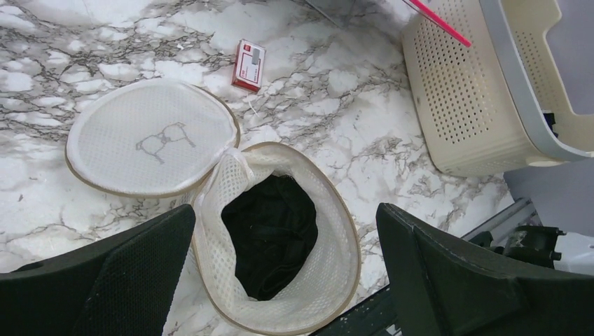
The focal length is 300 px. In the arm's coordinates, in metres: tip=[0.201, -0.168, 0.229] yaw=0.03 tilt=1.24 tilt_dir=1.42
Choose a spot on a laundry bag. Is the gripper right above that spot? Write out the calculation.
Laundry bag: at (153, 136)
Going straight down, the gripper lands at: (221, 235)
Gap right in the image ≈ -0.059 m
Gap up in the image ≈ 0.110 m
Image right, in the arm's axes = (cos(yaw), sin(yaw)) = (cos(0.03), sin(0.03)) = (1.000, 0.030)
Image up, in the arm's axes = (-sin(yaw), cos(yaw)) = (-0.030, 1.000)
Move = gap right · image right + gap up · image up = -0.059 · (1.000, 0.030) + 0.110 · (-0.030, 1.000) = (-0.062, 0.108) m
Goal = tip + move = (0.201, -0.168) + (-0.062, 0.108) = (0.139, -0.060) m
Length of the move = √((-0.062)² + 0.108²) = 0.125 m
Lined up (within 0.02 m)? 0.125 ≥ 0.02, so no
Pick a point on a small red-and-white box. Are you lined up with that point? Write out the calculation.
Small red-and-white box: at (250, 52)
Going straight down, the gripper lands at: (221, 235)
Gap right in the image ≈ 0.045 m
Gap up in the image ≈ 0.265 m
Image right, in the arm's axes = (cos(yaw), sin(yaw)) = (cos(0.03), sin(0.03)) = (1.000, 0.030)
Image up, in the arm's axes = (-sin(yaw), cos(yaw)) = (-0.030, 1.000)
Move = gap right · image right + gap up · image up = 0.045 · (1.000, 0.030) + 0.265 · (-0.030, 1.000) = (0.037, 0.266) m
Goal = tip + move = (0.201, -0.168) + (0.037, 0.266) = (0.238, 0.098) m
Length of the move = √(0.037² + 0.266²) = 0.269 m
Lined up (within 0.02 m)? 0.269 ≥ 0.02, so no
